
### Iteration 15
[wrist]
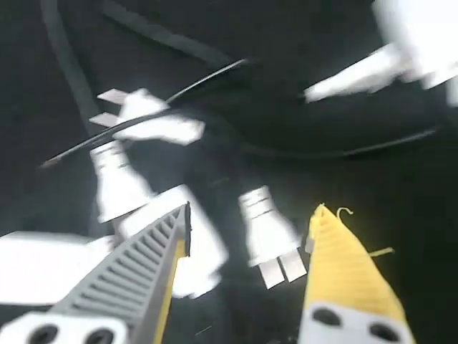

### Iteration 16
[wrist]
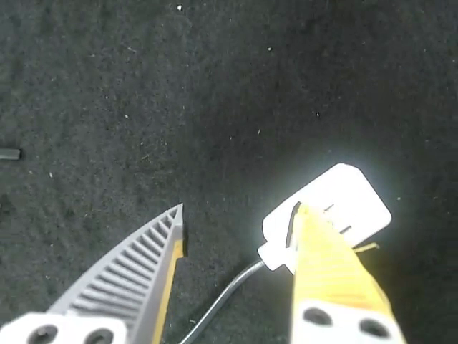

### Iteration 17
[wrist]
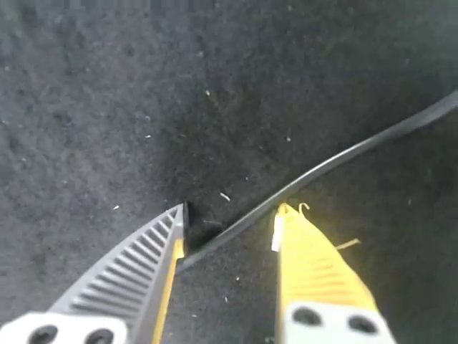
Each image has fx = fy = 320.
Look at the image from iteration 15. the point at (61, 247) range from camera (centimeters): 18.3
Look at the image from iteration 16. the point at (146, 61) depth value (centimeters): 15.4
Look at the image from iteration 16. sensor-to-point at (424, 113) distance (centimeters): 15.6
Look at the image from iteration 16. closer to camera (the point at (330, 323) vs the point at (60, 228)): point at (330, 323)
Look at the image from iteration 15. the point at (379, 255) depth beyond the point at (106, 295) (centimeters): 10.4
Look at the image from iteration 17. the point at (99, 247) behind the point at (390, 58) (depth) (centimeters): 2.1
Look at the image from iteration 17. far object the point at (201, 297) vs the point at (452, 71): point at (201, 297)
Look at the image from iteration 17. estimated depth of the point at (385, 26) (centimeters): 10.0
